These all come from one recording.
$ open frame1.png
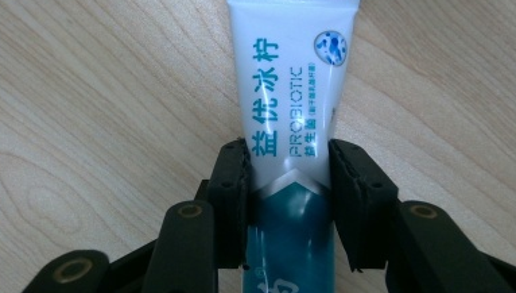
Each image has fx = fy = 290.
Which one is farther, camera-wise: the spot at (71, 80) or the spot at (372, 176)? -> the spot at (71, 80)
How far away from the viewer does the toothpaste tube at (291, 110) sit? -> about 83 millimeters
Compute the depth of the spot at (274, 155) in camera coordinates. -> about 84 millimeters
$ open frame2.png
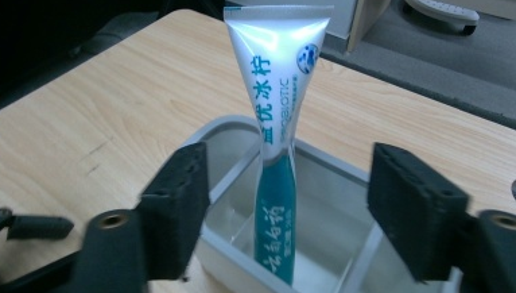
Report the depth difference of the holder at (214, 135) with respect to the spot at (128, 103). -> about -169 millimeters
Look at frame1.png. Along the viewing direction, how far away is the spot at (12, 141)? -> about 114 millimeters
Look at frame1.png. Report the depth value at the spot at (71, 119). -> about 113 millimeters
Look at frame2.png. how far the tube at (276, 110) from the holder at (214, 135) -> about 84 millimeters
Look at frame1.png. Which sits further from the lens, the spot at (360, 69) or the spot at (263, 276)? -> the spot at (360, 69)
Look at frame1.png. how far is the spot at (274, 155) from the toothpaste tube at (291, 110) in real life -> about 14 millimeters
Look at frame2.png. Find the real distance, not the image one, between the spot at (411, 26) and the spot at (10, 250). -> about 1801 millimeters
